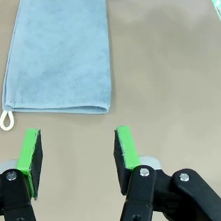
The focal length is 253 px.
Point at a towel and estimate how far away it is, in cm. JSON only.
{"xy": [61, 42], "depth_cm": 45.7}
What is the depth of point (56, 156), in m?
0.354
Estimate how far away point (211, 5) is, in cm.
57.7
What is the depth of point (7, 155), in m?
0.345
